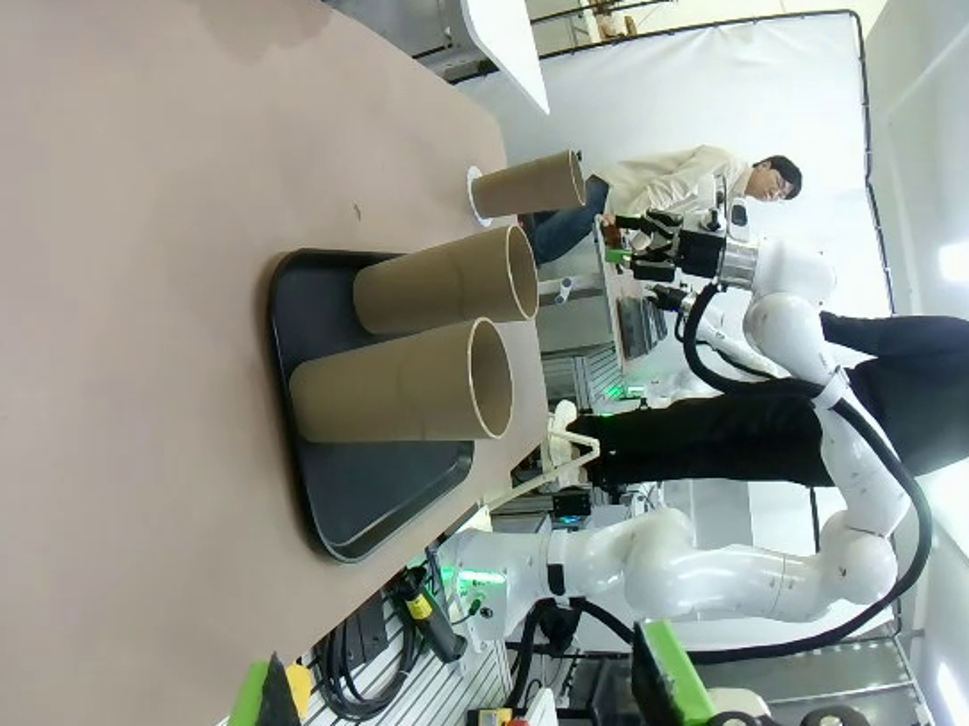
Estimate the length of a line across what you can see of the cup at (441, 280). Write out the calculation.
Physical span ≈ 16.3 cm
Endpoints: (354, 290), (535, 271)
Span in the image = √((535 − 354)² + (290 − 271)²) = 182 px
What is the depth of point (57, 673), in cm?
25.9
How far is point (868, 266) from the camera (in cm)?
271.3
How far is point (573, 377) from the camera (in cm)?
233.0
